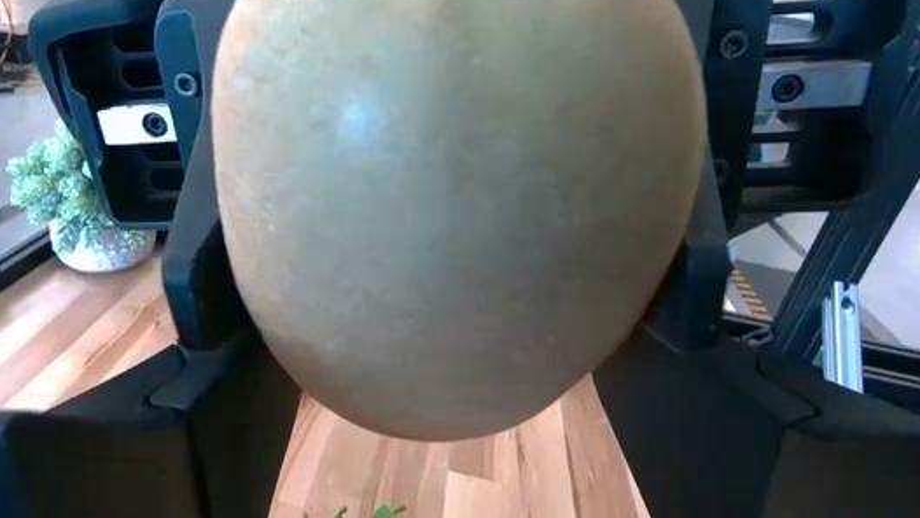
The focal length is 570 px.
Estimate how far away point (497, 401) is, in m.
0.072
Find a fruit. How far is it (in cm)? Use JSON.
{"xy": [455, 154], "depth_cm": 5.7}
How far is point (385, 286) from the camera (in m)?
0.063
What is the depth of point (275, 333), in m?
0.073
